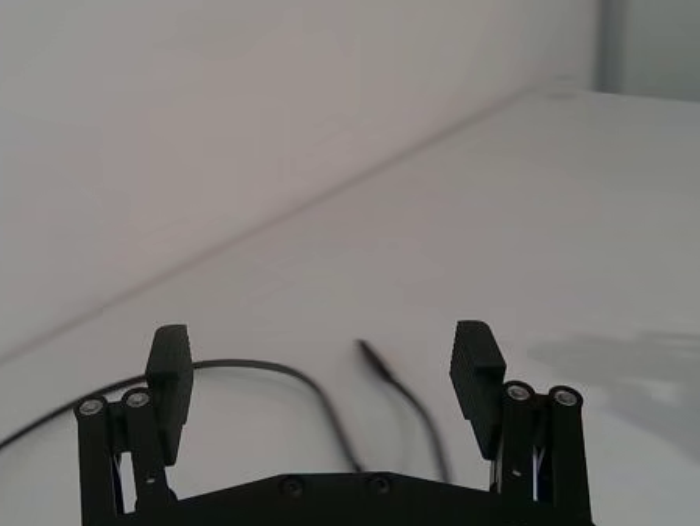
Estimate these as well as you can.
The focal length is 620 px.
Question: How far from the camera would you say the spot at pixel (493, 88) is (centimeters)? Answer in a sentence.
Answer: The spot at pixel (493, 88) sits 80.1 cm from the camera.

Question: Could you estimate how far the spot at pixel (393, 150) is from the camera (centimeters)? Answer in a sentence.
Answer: Relative to the camera, the spot at pixel (393, 150) sits at a depth of 69.1 cm.

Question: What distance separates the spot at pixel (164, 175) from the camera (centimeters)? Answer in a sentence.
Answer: The distance from the camera to the spot at pixel (164, 175) is 48.3 cm.

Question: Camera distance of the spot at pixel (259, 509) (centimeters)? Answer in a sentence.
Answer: Relative to the camera, the spot at pixel (259, 509) sits at a depth of 10.4 cm.

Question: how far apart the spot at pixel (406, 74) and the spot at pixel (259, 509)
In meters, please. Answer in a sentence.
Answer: The distance from the spot at pixel (406, 74) to the spot at pixel (259, 509) is 0.618 m.

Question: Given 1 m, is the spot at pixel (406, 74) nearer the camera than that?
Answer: yep

